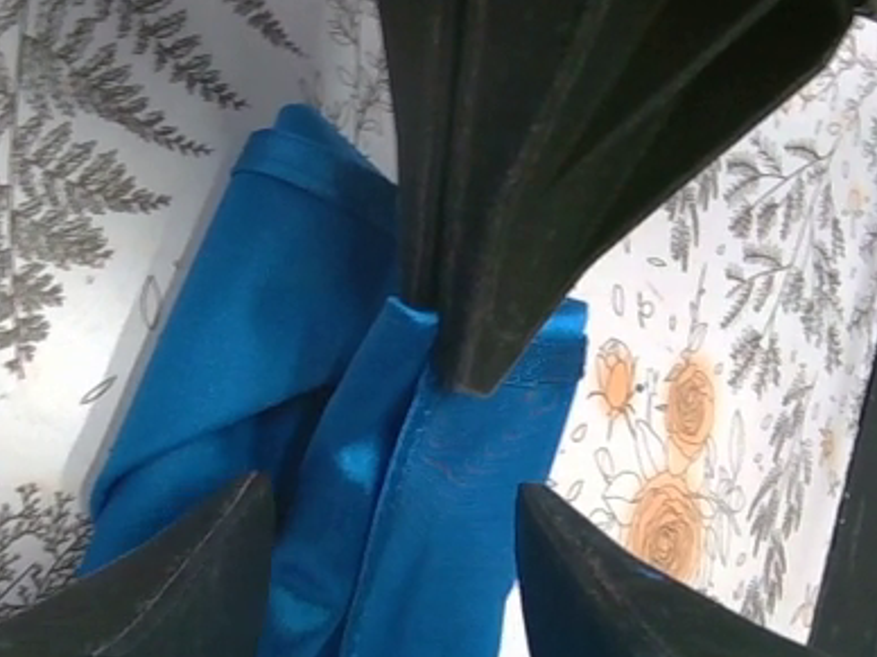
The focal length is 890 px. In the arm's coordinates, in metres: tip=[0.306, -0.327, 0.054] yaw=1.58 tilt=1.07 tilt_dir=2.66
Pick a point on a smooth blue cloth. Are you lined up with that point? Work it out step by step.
Smooth blue cloth: pixel (292, 373)
Spot straight below the gripper: (375, 496)
Offset right in the image ≈ -0.010 m
Offset up in the image ≈ 0.022 m
Image right, in the arm's axes = (cos(yaw), sin(yaw)) = (cos(1.58), sin(1.58)) = (-0.009, 1.000)
Image up, in the arm's axes = (-sin(yaw), cos(yaw)) = (-1.000, -0.009)
Move = offset right × image right + offset up × image up = -0.010 × (-0.009, 1.000) + 0.022 × (-1.000, -0.009) = (-0.022, -0.010) m
New position = tip + move = (0.306, -0.327) + (-0.022, -0.010) = (0.284, -0.337) m
Length of the move = √((-0.022)² + (-0.010)²) = 0.024 m
Lined up (within 0.02 m)? 0.024 ≥ 0.02, so no
